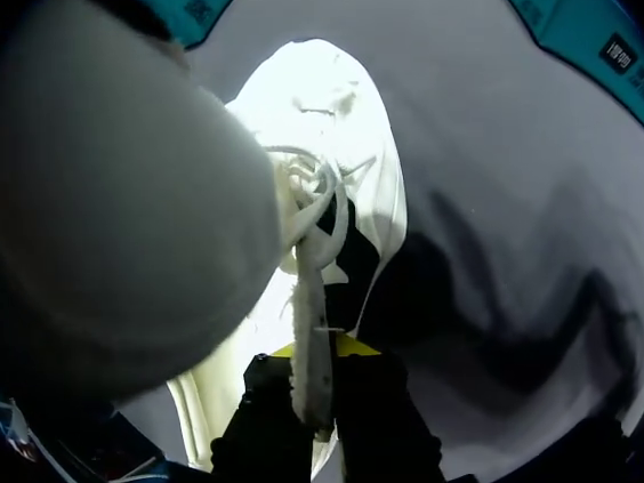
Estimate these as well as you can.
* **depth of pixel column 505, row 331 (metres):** 0.124
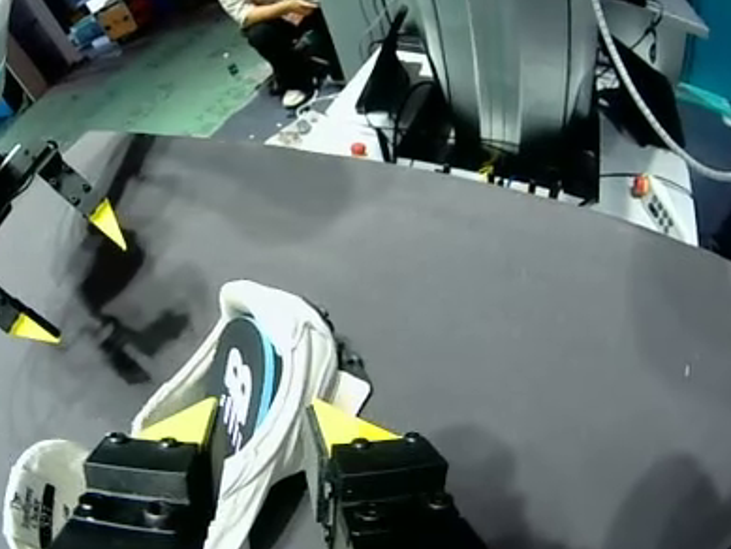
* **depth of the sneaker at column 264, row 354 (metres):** 0.203
